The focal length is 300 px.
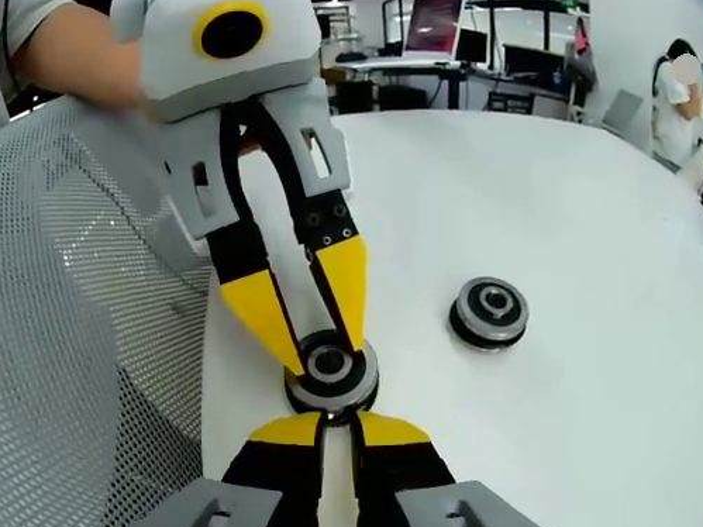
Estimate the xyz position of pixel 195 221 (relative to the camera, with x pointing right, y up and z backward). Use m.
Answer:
(-0.063, 0.017, -0.108)

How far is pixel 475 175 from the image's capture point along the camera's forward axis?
31.0cm

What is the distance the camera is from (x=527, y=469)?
9.3 cm

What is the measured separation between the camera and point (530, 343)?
0.14 m

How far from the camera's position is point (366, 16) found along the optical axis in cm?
364.9

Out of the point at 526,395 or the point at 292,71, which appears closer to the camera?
the point at 292,71

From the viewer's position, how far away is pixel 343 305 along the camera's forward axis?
4.82 inches

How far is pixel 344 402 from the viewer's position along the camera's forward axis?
114 millimetres

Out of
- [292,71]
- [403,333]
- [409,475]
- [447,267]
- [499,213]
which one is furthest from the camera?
[499,213]

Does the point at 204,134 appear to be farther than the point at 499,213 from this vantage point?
No

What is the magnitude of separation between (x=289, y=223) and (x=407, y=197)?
11.1cm

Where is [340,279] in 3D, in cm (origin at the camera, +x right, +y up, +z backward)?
(-0.5, -0.7, -12.1)

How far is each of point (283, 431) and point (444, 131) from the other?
485 millimetres

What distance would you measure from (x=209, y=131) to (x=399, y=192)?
0.666 ft

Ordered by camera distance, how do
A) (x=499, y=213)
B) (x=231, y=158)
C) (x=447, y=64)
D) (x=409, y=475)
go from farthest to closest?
1. (x=447, y=64)
2. (x=499, y=213)
3. (x=231, y=158)
4. (x=409, y=475)

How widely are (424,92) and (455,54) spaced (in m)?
1.54

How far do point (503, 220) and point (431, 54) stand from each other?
24.05 inches

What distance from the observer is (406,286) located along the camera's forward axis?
184 millimetres

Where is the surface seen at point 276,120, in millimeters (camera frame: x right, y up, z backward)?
(-31, 60, -112)

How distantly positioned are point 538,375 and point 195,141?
0.20m

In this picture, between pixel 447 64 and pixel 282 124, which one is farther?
pixel 447 64

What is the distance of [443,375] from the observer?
13.6 centimetres

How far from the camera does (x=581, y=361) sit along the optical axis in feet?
0.42
